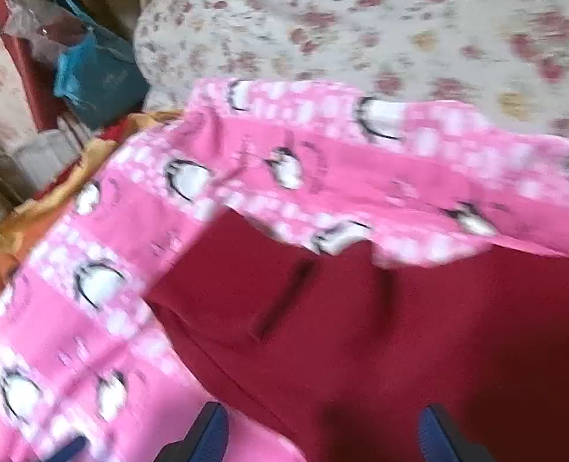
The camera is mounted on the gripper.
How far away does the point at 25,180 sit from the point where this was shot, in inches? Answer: 43.4 in
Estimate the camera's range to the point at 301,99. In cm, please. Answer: 34.9 cm
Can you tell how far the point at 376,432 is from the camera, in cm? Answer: 14.7 cm
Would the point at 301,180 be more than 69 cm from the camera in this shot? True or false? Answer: false
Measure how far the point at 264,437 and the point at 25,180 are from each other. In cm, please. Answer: 138.2 cm
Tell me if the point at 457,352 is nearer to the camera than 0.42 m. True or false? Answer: true
